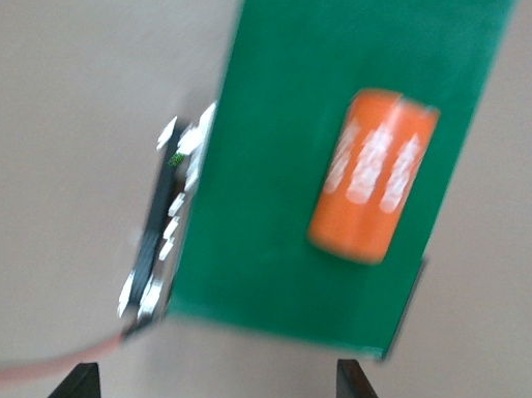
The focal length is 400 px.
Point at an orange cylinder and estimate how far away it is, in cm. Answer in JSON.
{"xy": [386, 131], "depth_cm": 21.4}
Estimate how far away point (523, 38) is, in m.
0.297
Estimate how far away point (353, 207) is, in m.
0.225
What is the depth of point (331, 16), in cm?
21.9
